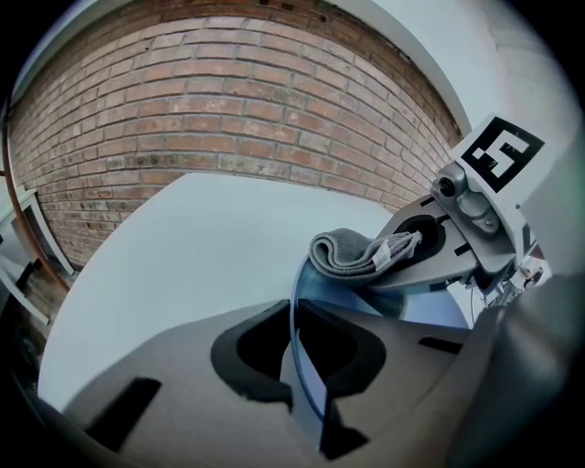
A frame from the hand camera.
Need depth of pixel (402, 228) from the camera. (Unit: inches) ~4.9 in
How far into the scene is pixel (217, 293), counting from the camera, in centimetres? ~12.1 cm
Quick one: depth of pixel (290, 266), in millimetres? ~177 mm
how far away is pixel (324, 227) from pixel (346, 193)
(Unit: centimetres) ~37.1 cm
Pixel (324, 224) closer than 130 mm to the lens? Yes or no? No
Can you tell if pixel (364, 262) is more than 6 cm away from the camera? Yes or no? Yes
